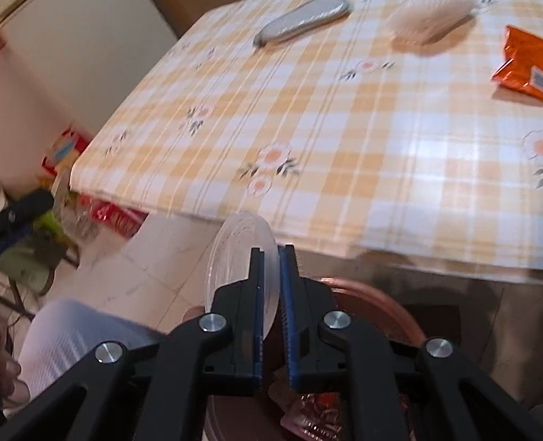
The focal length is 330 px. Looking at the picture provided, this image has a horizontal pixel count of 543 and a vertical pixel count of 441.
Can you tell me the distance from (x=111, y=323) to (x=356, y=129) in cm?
41.8

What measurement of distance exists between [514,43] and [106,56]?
1.078 m

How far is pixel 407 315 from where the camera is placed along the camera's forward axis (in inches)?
11.96

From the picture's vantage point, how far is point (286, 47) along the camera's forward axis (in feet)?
1.496

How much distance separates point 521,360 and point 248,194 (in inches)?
24.95

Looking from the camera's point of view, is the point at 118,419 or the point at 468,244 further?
the point at 468,244

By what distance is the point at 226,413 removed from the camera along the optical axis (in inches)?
14.15

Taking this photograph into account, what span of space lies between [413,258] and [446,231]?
0.107 ft

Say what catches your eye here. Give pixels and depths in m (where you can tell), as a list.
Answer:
- clear plastic lid [237,256]
- pouch [303,21]: 0.449 m

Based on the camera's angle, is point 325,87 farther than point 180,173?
No

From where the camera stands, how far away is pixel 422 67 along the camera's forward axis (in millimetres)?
314

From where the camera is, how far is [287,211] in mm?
297

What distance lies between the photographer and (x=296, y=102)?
373 mm

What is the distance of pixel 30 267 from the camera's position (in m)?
1.176

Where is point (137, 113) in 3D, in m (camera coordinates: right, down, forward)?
(-0.254, -0.196, 0.563)

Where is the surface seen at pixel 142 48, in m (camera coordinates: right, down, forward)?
(-0.448, -0.580, 0.963)

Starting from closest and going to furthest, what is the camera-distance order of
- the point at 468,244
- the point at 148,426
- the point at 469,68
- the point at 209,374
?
1. the point at 148,426
2. the point at 209,374
3. the point at 468,244
4. the point at 469,68

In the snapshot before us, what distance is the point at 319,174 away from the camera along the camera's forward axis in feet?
0.992
